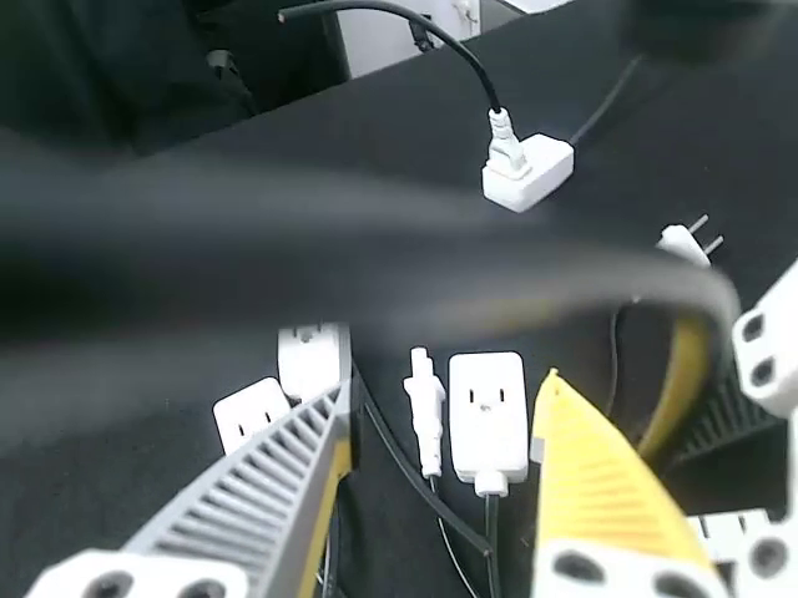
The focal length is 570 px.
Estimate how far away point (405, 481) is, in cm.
22.9
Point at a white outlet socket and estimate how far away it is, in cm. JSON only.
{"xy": [488, 411], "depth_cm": 22.1}
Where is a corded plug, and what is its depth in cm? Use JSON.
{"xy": [499, 131], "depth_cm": 28.6}
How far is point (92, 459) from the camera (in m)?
0.264
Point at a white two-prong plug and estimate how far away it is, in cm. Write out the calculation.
Position in the image: (425, 404)
Edges: (416, 347), (441, 468)
Apparent size = √((441 − 416)² + (468 − 347)²) = 124 px
Actual size ≈ 5.0 cm
Depth = focal length × actual size ÷ apparent size = 570 × 5.0 ÷ 124 = 23.0 cm
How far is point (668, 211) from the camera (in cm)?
29.8
